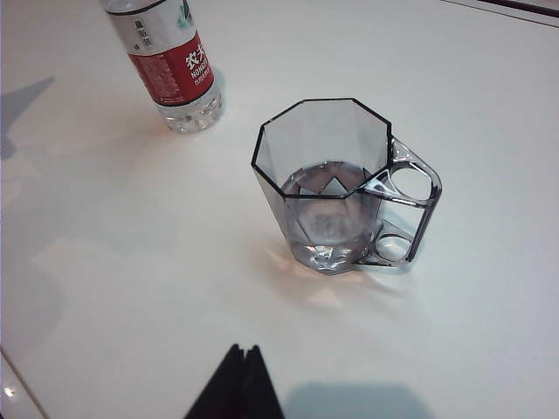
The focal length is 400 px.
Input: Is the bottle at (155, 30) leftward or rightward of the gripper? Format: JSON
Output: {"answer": "left"}
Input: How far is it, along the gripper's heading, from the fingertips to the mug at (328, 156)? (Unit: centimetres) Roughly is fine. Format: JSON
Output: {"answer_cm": 19}
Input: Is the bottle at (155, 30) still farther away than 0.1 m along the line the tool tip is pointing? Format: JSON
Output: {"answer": true}
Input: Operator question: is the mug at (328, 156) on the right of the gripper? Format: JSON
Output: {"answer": true}
